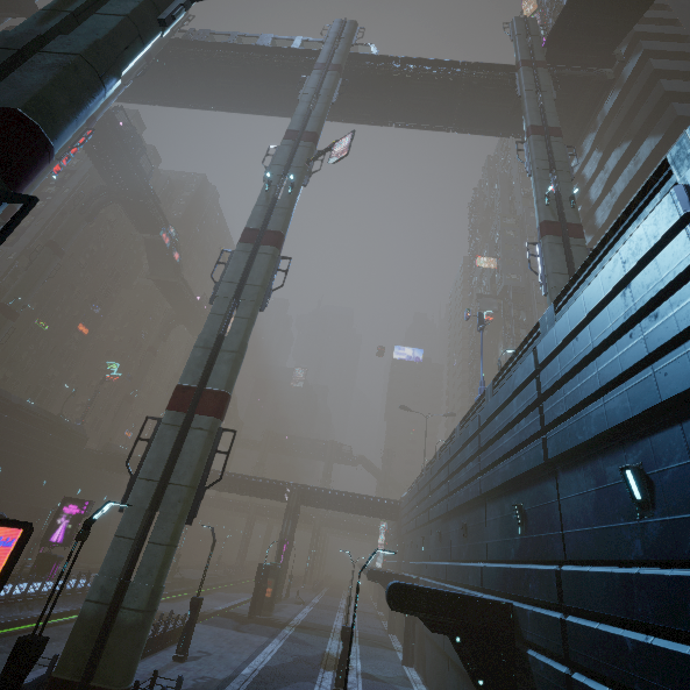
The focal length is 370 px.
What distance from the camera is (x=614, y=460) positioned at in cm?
744

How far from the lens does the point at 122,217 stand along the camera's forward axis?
61174mm

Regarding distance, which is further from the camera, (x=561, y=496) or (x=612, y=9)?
(x=612, y=9)

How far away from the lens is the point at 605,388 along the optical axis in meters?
7.78

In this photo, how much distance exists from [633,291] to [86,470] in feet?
190

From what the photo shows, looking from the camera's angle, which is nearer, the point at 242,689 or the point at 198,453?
the point at 198,453

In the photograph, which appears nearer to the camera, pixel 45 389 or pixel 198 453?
pixel 198 453

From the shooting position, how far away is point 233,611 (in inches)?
1267

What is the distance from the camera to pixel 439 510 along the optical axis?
22.5 meters

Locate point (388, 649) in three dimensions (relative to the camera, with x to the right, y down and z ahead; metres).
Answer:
(3.26, 22.69, 27.95)

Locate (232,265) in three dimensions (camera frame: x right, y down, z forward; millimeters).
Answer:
(-5464, -3872, 18222)

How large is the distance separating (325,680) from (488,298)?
158ft

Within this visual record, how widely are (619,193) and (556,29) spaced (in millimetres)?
12856

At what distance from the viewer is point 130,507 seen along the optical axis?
42.5 feet

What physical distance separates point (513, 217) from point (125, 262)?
212 ft

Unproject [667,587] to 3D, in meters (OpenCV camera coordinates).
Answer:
(4.89, 3.66, 5.56)

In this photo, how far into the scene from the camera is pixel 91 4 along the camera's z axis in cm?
791

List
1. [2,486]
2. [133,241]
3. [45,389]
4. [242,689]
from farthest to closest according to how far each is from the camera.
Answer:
[133,241] → [45,389] → [2,486] → [242,689]

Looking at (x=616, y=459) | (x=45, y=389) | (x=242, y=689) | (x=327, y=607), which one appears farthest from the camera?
(x=45, y=389)

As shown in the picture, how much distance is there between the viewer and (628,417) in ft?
22.6

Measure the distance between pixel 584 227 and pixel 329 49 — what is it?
26192mm

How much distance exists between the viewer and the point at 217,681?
1618 centimetres

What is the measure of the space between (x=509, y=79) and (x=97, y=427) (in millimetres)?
71606
